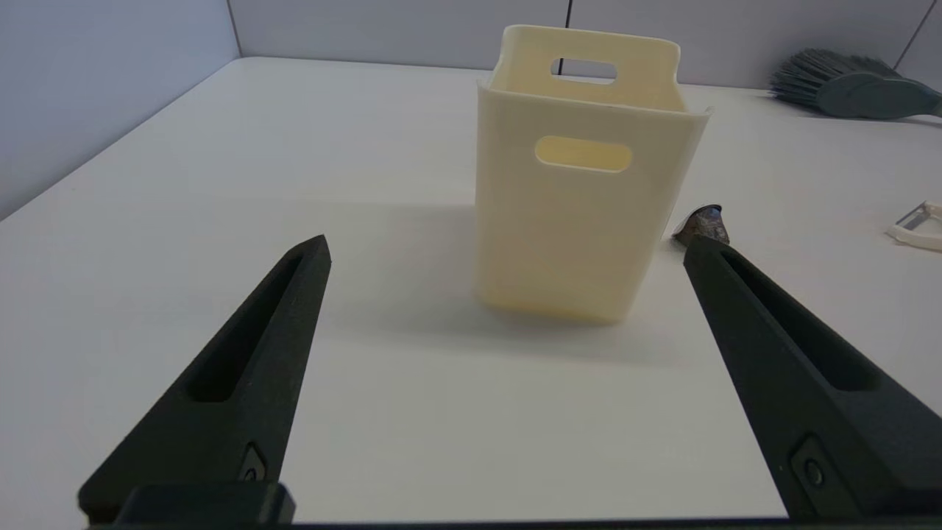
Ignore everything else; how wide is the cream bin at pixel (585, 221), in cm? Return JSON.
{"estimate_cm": 9.2}
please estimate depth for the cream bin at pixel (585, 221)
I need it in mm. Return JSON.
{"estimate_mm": 227}
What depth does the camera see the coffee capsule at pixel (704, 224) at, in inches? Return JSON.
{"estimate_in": 12.1}
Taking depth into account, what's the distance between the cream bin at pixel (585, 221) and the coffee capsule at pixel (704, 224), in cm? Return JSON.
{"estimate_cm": 12.6}
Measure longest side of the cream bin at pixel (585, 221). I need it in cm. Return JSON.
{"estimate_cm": 16.2}
